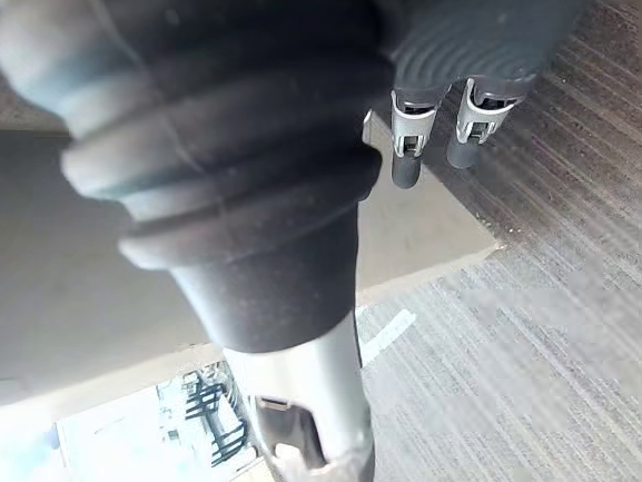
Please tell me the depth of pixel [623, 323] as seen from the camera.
45.2 cm
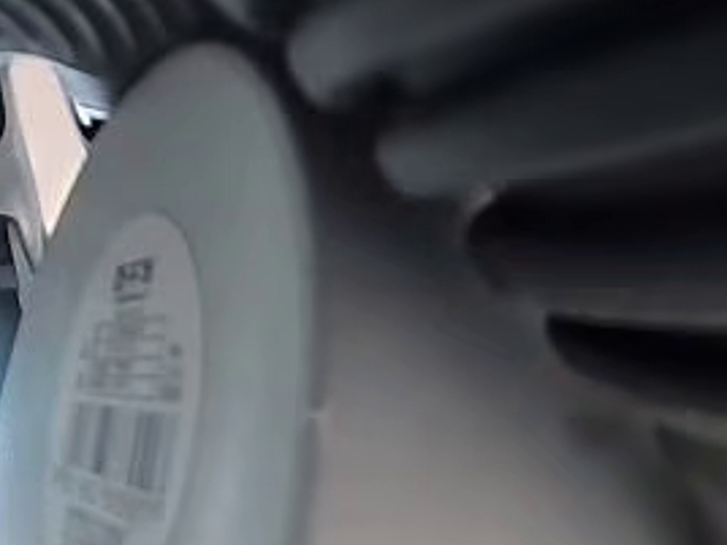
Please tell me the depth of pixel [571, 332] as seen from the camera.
7.0 cm
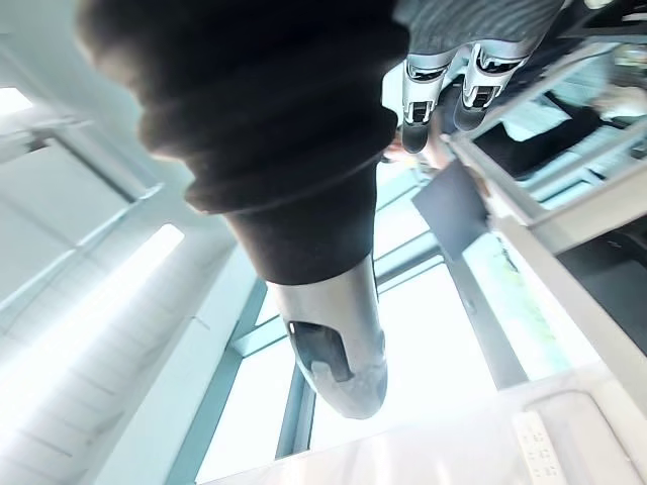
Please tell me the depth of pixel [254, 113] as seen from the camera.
6.1 cm
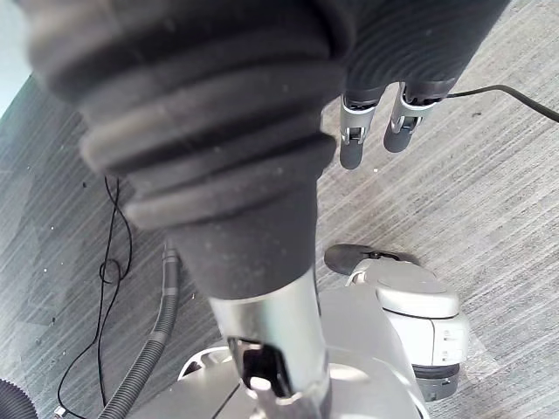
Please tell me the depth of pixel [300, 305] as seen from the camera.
7.6 cm
